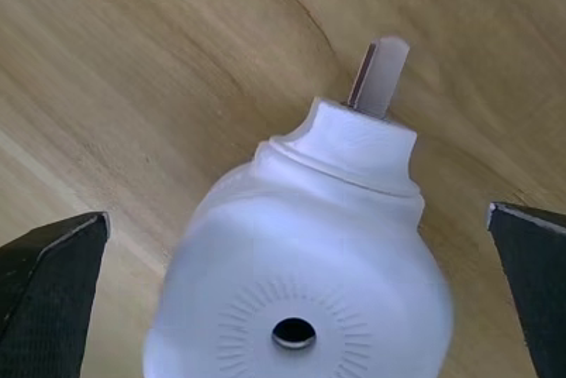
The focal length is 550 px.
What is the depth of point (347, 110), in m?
0.094
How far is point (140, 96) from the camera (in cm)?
12.5
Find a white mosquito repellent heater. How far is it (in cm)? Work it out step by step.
Location: (299, 339)
Edge pixels: (197, 209), (448, 292)
Apparent size = √((448 − 197)² + (292 − 209)²) = 264 px
Real size ≈ 4.4 cm
Depth = focal length × real size / apparent size = 550 × 4.4 / 264 = 9.2 cm
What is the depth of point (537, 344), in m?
0.085
